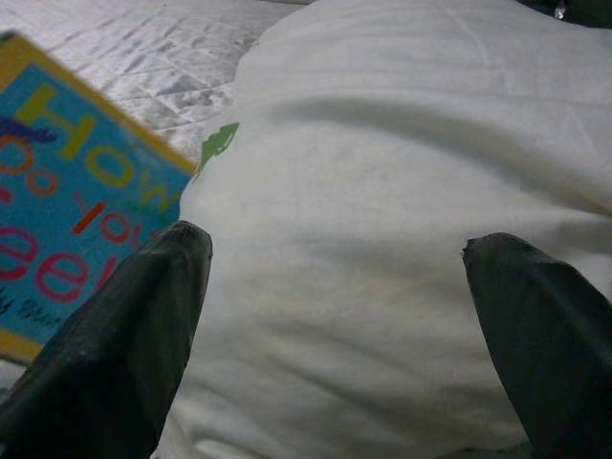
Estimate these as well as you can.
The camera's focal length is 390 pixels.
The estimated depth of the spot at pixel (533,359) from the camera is 7.3 cm.
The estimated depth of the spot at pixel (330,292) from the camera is 14.6 cm.
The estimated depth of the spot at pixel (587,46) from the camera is 18.9 cm.
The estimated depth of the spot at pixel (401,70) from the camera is 19.6 cm.
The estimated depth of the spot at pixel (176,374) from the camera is 8.1 cm.
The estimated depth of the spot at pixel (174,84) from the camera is 60.8 cm.
